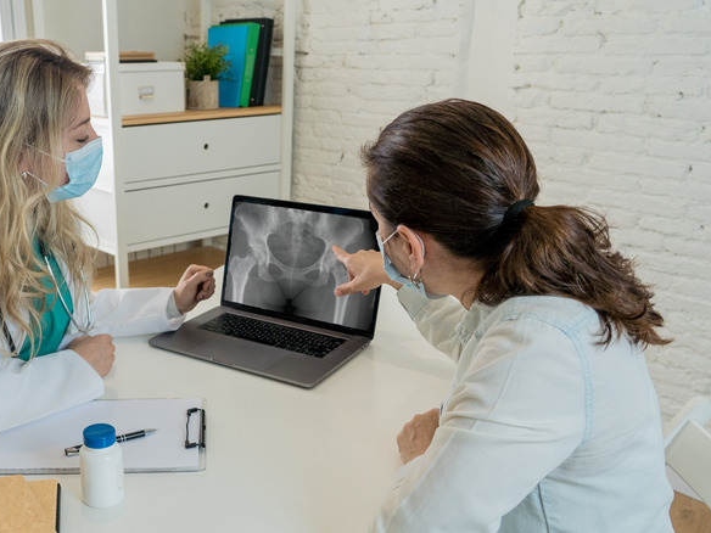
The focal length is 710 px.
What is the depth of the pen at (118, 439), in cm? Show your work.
Edge pixels: (64, 453), (156, 429)
Physical size across the view: about 14.3 cm
Size in the image = sqrt((156 - 64)^2 + (453 - 429)^2) = 95 px
Distance = focal length * physical size / size in the image = 710 * 14.3 / 95 = 106.9 cm
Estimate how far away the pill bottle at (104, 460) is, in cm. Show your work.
Edge pixels: (99, 423), (103, 509)
Physical size across the view: about 10.9 cm
Size in the image = sqrt((103 - 99)^2 + (509 - 423)^2) = 86 px
Distance = focal length * physical size / size in the image = 710 * 10.9 / 86 = 90.0 cm
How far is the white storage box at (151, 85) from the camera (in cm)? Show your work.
Edge pixels: (119, 89), (185, 89)
Physical size across the view: about 27.5 cm
Size in the image = 185 - 119 = 66 px
Distance = focal length * physical size / size in the image = 710 * 27.5 / 66 = 295.8 cm
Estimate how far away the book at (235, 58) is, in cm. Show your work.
Edge pixels: (234, 23), (229, 107)
Physical size across the view: about 38.9 cm
Size in the image = sqrt((234 - 229)^2 + (107 - 23)^2) = 84 px
Distance = focal length * physical size / size in the image = 710 * 38.9 / 84 = 328.8 cm
